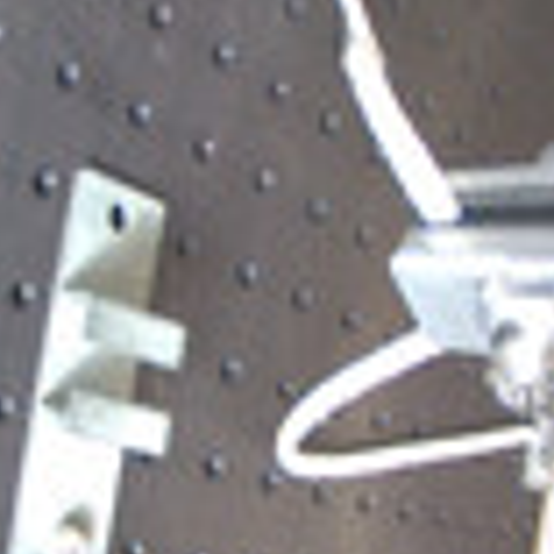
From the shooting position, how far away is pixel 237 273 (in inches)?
9.85

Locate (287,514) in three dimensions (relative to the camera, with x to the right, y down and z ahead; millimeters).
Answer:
(4, 63, 261)

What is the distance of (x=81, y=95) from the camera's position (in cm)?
21.1

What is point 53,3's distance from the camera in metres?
0.204

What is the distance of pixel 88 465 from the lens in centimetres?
21.1

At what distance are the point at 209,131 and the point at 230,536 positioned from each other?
10.0cm

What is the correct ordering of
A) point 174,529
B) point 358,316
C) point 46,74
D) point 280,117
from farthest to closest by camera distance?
point 358,316
point 280,117
point 174,529
point 46,74

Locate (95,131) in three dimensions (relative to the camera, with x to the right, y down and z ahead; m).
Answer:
(-0.053, -0.032, 0.214)

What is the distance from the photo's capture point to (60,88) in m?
0.207

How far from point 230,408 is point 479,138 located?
152 mm

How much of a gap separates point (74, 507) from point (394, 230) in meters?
0.146

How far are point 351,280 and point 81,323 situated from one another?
12.0 cm

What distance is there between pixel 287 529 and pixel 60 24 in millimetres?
148

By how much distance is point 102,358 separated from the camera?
213mm

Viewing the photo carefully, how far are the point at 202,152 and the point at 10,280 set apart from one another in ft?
0.232

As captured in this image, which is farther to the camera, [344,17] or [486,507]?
[486,507]

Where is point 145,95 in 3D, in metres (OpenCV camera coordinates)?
(-0.040, -0.041, 0.223)

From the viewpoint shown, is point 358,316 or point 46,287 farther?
point 358,316

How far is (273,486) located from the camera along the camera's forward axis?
258 millimetres

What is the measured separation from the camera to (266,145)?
0.252 metres

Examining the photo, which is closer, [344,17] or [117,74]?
[117,74]

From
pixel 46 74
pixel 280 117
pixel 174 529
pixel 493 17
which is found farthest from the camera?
pixel 493 17

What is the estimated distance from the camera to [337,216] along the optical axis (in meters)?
0.272
